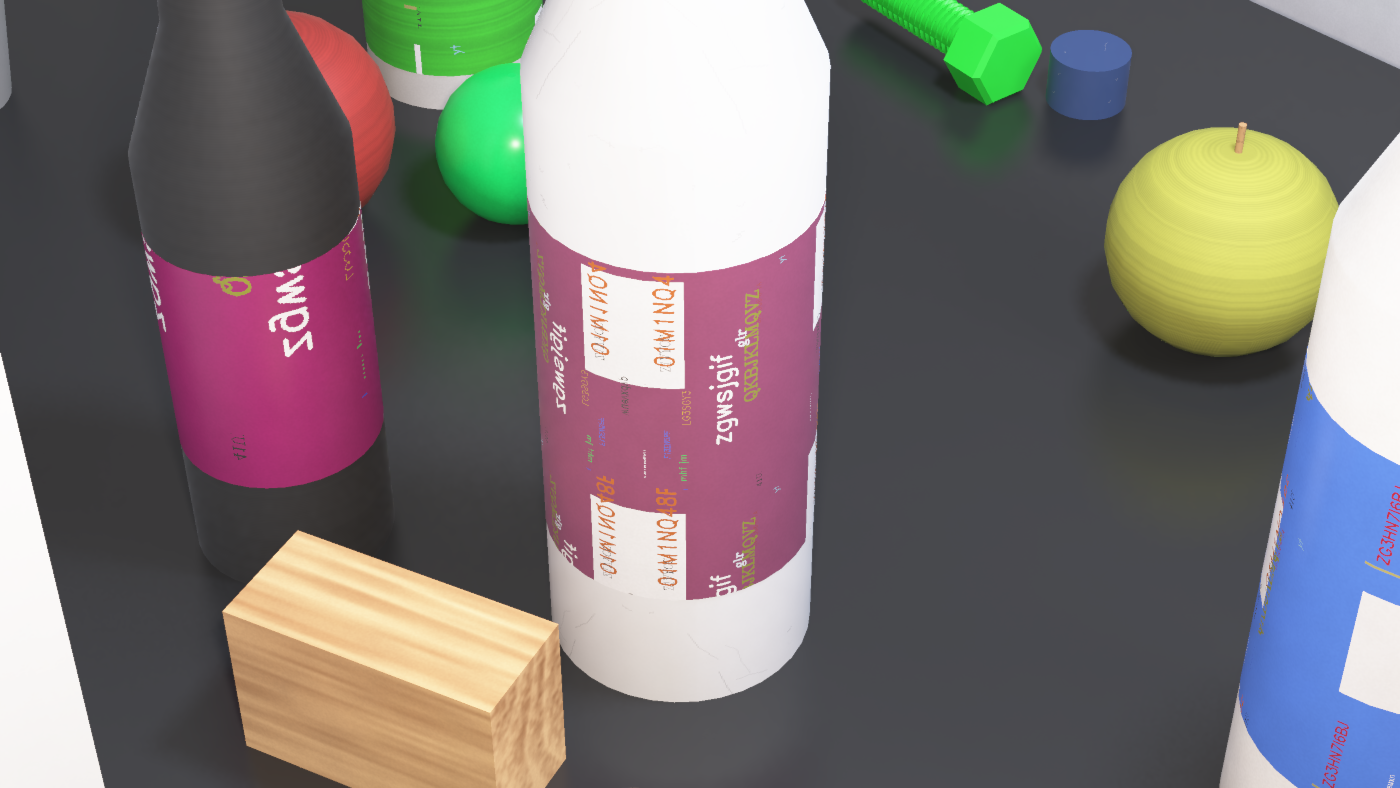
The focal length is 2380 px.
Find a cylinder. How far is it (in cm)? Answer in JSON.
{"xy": [1088, 74], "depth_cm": 89.2}
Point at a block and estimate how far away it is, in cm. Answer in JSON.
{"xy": [393, 675], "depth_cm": 60.7}
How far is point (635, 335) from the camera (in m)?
0.59
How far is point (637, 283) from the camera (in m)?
0.58
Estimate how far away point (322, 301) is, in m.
0.65
